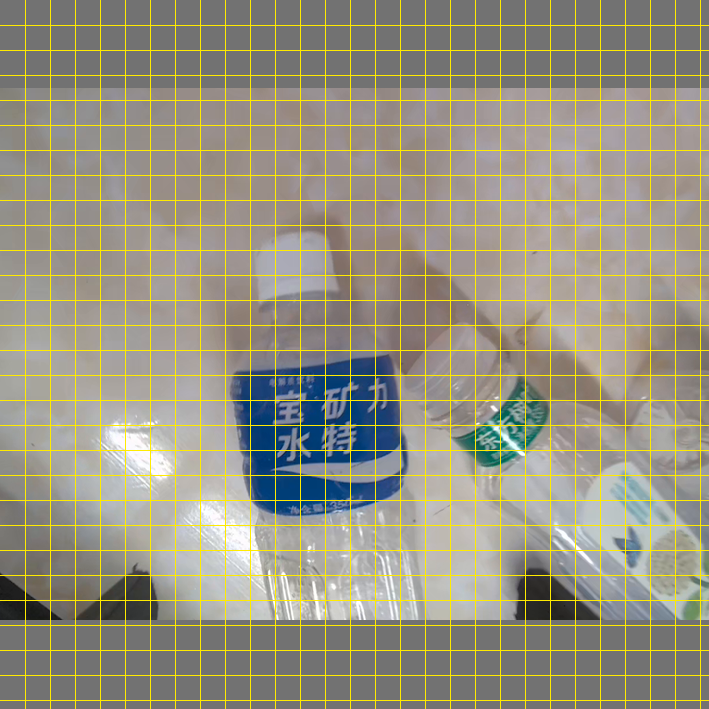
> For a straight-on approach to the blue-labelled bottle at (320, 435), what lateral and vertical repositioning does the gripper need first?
left by 0.1 inches and up by 0.6 inches
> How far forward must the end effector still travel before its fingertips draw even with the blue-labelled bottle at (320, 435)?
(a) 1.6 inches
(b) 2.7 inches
(a) 1.6 inches
